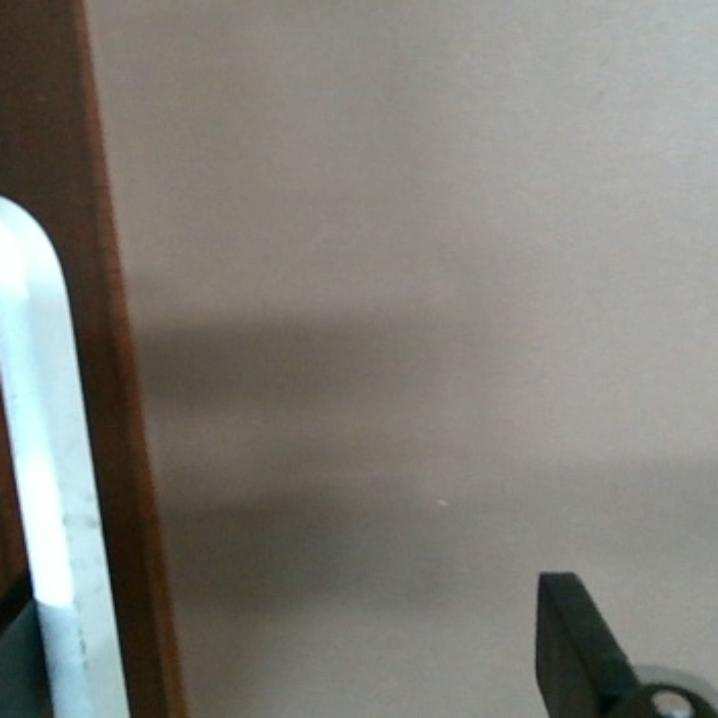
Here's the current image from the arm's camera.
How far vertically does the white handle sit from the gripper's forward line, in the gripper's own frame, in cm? 7.5 centimetres up
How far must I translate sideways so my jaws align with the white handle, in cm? 4.3 centimetres left
